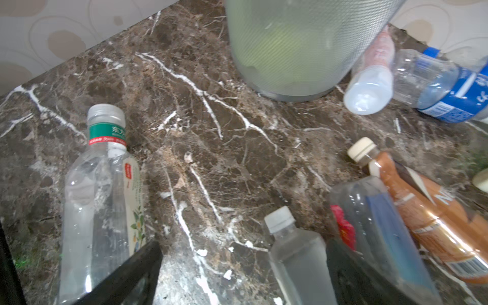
Could you tell me how far to the left or right the red label @ (x=127, y=165) is from the fingers in centimetres? Format: JSON Count right as positive.
Answer:
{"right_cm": -13.8}
Is the gripper going to be short of the red label @ (x=127, y=165) even after moving 5.7 cm in the direction it points? Format: JSON
Answer:
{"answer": true}
